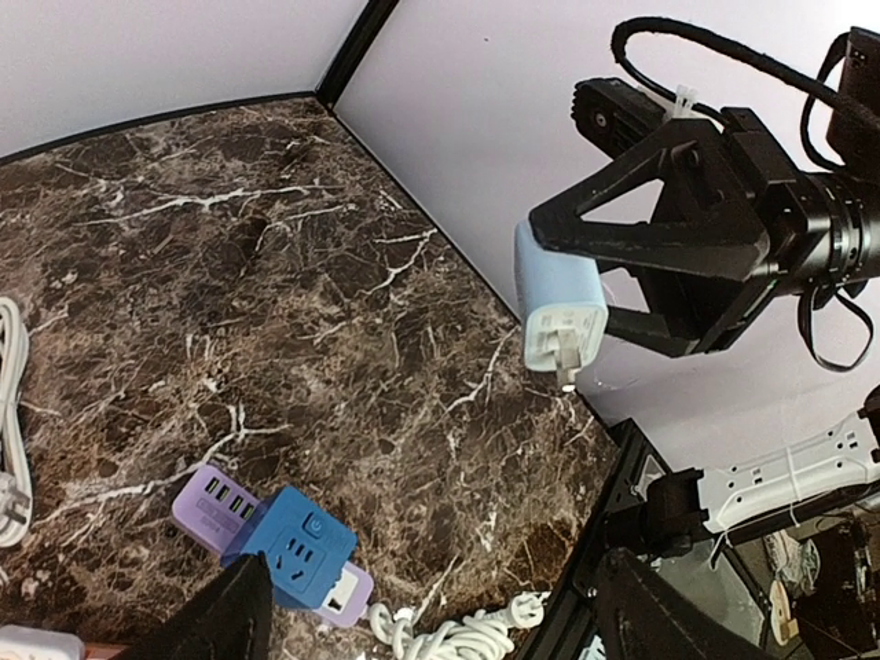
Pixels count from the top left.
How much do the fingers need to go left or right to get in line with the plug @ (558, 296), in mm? 38 mm right to line up with the plug @ (558, 296).
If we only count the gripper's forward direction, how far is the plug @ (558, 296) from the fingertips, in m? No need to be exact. About 0.07 m.
